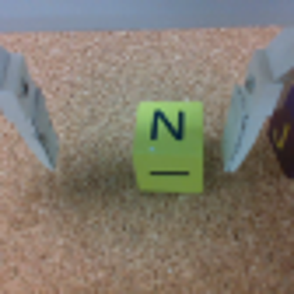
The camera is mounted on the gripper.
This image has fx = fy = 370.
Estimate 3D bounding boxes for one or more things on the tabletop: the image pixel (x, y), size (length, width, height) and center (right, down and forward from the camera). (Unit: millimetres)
1. yellow-green letter cube: [169, 134]; [35, 34, 36]; [13, 1, 197] mm

